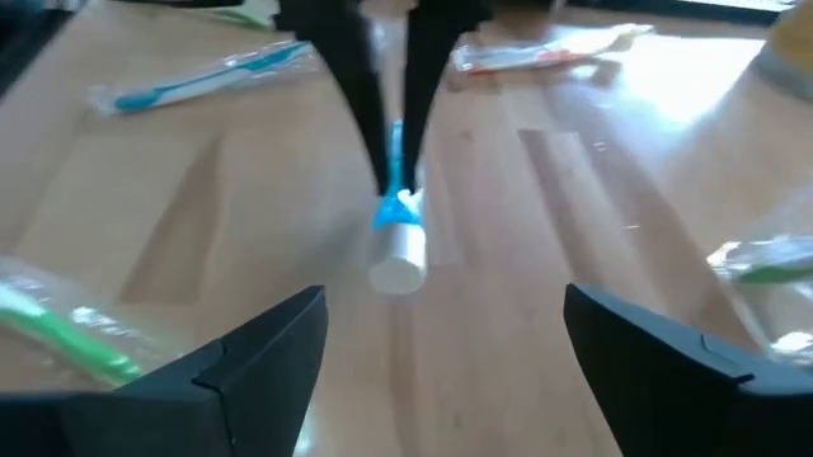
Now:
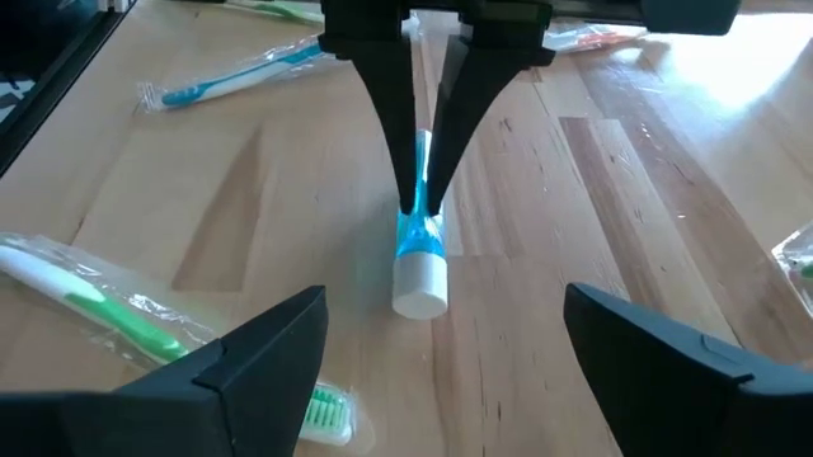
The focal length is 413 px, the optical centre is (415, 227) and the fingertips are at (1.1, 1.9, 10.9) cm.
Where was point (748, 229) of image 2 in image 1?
[693, 240]
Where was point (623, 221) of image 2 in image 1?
[577, 231]
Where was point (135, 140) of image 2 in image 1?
[84, 145]
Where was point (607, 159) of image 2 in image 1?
[564, 171]
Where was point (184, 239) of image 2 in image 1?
[134, 250]
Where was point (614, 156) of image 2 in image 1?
[571, 169]
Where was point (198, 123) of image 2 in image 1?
[153, 130]
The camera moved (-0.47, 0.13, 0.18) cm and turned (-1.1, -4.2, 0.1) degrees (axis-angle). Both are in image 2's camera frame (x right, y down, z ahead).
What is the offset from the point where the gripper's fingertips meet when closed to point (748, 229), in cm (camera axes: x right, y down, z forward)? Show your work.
Match in image 1: (693, 240)
Lens distortion: small, but there's too little parallax to triangulate reliably
Depth ≈ 22.8 cm
Right of the camera ≈ 18.7 cm
Down from the camera ≈ 0.1 cm
Offset = (right, down, depth) − fingertips = (18.7, 0.1, 22.8) − (1.1, 1.9, 10.9) = (17.6, -1.8, 11.9) cm
Would closing now pinch that exact spot? no
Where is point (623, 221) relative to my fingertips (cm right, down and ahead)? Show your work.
Match in image 1: (577, 231)
Lens distortion: small
With the camera's turn undone = (577, 231) rotated by (1.1, 4.2, -0.1) degrees = (613, 223)
Parallax in x = 613 − 623 = -10 px
Pixels from centre = 613 − 415 = 198 px
Depth = (focal length × move right − pixels from centre × move ahead) ÷ parallax = (413 × (-0.47) − 198 × 0.18) ÷ (-10) = (-194.11 − 35.64) ÷ (-10) = -229.75 ÷ (-10) = 23.0 cm
Right of the camera = (x − centre x) × depth ÷ focal length = (623 − 415) × 23.0 ÷ 413 = 11.6 cm
Down from the camera = (y − centre y) × depth ÷ focal length = (221 − 227) × 23.0 ÷ 413 = -0.3 cm
Offset = (right, down, depth) − fingertips = (11.6, -0.3, 23.0) − (1.1, 1.9, 10.9) = (10.5, -2.2, 12.1) cm
Would closing now pinch that exact spot? no
